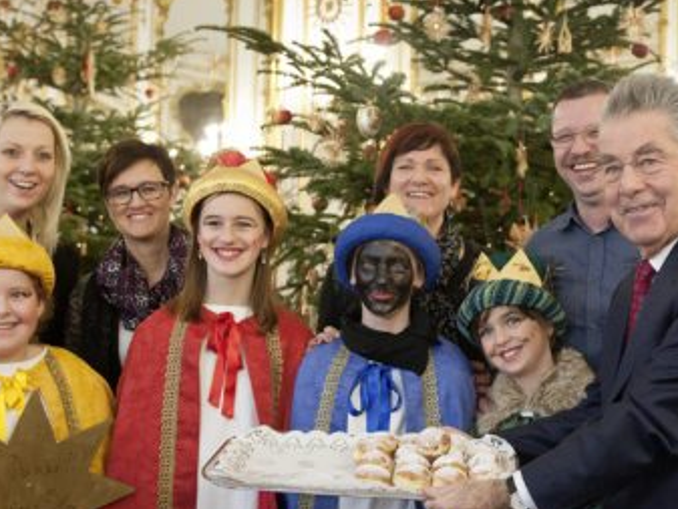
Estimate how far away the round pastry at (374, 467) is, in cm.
212.7
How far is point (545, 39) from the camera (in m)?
3.83
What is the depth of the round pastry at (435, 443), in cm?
227.0
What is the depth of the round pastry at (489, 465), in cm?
219.2
